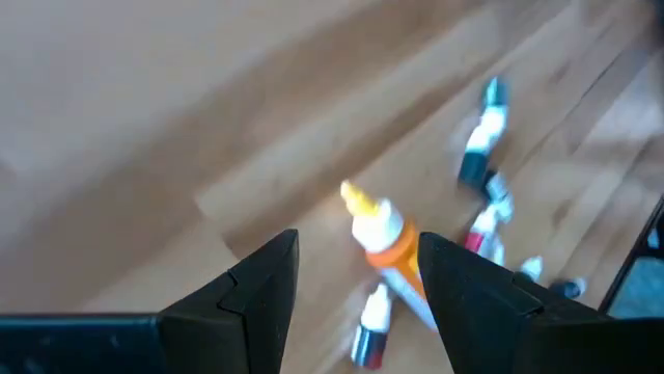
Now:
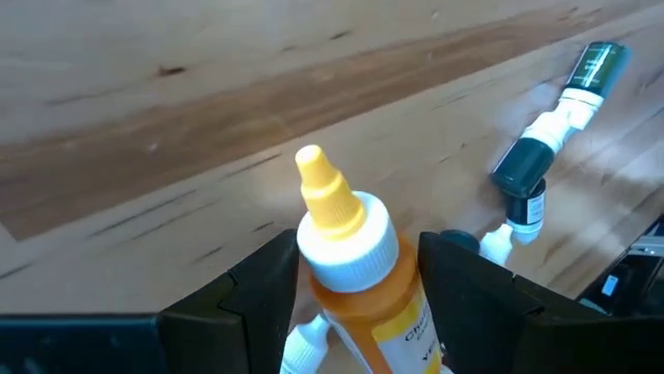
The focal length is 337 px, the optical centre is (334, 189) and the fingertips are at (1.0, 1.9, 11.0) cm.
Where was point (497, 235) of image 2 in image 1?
[486, 215]
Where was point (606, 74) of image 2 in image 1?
[498, 95]
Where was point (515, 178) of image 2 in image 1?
[467, 177]
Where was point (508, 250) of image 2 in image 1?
[494, 220]
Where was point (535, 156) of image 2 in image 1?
[476, 160]
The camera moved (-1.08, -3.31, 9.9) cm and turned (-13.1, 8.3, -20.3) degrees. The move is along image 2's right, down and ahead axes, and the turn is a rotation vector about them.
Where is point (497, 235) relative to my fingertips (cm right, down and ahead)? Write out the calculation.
Match in image 1: (486, 215)
Lens distortion: small
With the camera's turn undone = (486, 215) rotated by (13.1, -8.3, 20.3) degrees = (426, 180)
Parallax in x = 426 - 497 = -71 px
Pixels from centre = 426 - 334 = 92 px
Depth = (focal length * move right - pixels from centre * move ahead) / parallax = (337 * (-1.08) - 92 * 9.9) / (-71) = (-363.96 - 910.8) / (-71) = -1274.76 / (-71) = 18.0 cm
Right of the camera = (x - centre x) * depth / focal length = (497 - 334) * 18.0 / 337 = 8.7 cm
Down from the camera = (y - centre y) * depth / focal length = (235 - 189) * 18.0 / 337 = 2.5 cm
Offset = (right, down, depth) - fingertips = (8.7, 2.5, 18.0) - (1.0, 1.9, 11.0) = (7.7, 0.6, 7.0) cm
If I closed now, would that point be between the fingertips? no
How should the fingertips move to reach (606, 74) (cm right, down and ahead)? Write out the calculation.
Match in image 1: (498, 95)
Lens distortion: small
With the camera's turn undone = (498, 95) rotated by (13.1, -8.3, 20.3) degrees = (487, 73)
Parallax in x = 487 - 606 = -119 px
Pixels from centre = 487 - 334 = 153 px
Depth = (focal length * move right - pixels from centre * move ahead) / parallax = (337 * (-1.08) - 153 * 9.9) / (-119) = (-363.96 - 1514.7) / (-119) = -1878.66 / (-119) = 15.8 cm
Right of the camera: about 13.0 cm
Down from the camera: about -5.4 cm
Offset = (right, down, depth) - fingertips = (13.0, -5.4, 15.8) - (1.0, 1.9, 11.0) = (12.0, -7.3, 4.8) cm
If I closed now, would that point be between the fingertips? no
